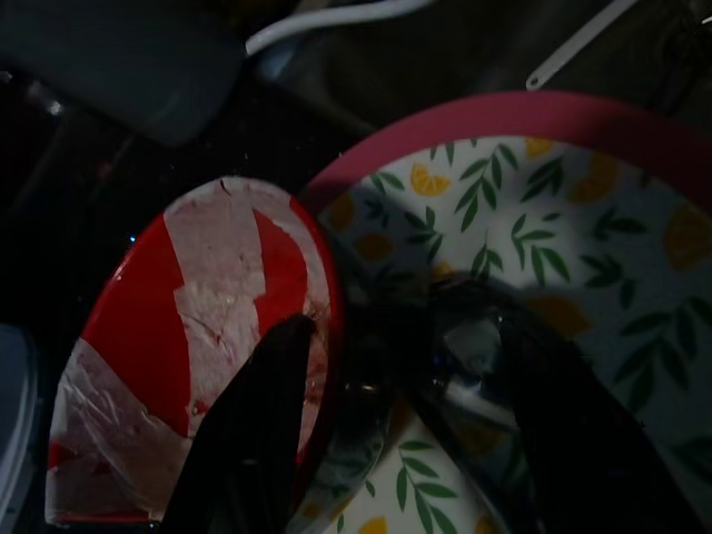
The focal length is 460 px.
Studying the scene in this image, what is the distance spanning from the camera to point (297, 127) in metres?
0.273

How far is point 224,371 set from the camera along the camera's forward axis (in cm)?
18.3

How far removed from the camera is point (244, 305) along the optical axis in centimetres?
18.5

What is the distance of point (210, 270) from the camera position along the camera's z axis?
0.604ft

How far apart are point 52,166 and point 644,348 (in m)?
0.490

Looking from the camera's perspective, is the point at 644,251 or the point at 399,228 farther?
the point at 399,228

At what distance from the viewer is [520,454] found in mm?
114

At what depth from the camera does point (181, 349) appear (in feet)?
0.639

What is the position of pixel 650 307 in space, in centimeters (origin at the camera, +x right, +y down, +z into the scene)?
(7.3, 1.0, 11.4)

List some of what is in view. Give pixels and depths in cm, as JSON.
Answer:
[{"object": "red-and-white bowl", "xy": [184, 335], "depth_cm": 19.5}]

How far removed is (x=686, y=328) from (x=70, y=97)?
0.376 metres

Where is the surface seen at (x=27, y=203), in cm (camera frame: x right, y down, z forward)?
(-31.8, -6.1, 42.3)

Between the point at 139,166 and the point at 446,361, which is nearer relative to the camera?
the point at 446,361

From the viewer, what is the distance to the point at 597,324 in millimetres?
120

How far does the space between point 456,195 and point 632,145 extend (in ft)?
0.183

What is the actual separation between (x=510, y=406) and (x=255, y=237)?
0.102 m

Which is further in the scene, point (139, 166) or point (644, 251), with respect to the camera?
point (139, 166)

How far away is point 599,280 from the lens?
123mm
